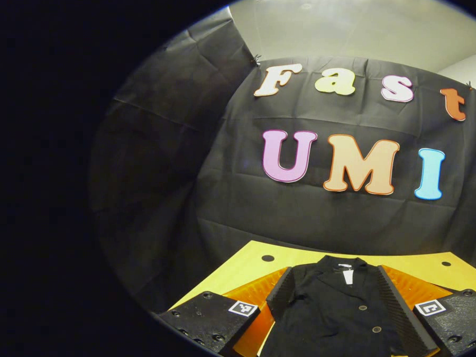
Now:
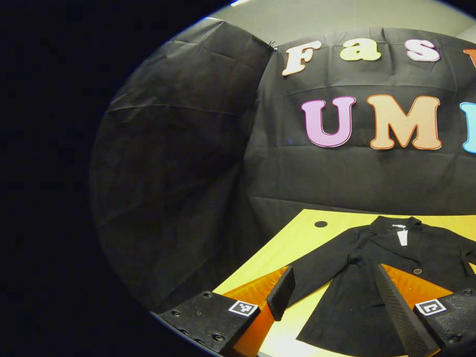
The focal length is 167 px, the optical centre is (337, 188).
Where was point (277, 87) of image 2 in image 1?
[245, 107]
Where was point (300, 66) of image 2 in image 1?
[273, 89]
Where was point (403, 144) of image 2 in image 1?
[356, 187]
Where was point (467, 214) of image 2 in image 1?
[412, 254]
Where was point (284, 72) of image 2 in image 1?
[256, 92]
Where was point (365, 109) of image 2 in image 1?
[324, 147]
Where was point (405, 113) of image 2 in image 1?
[363, 157]
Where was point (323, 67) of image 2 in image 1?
[295, 95]
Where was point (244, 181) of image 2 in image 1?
[195, 202]
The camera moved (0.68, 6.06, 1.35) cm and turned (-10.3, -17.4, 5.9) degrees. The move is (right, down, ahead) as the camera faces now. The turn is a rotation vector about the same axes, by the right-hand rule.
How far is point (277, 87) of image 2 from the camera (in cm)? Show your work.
Same point in image 1: (245, 107)
Lens distortion: too large to triangulate
Depth ≈ 82.4 cm
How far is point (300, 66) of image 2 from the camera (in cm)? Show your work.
Same point in image 1: (273, 89)
Lens distortion: too large to triangulate
Depth ≈ 74.3 cm
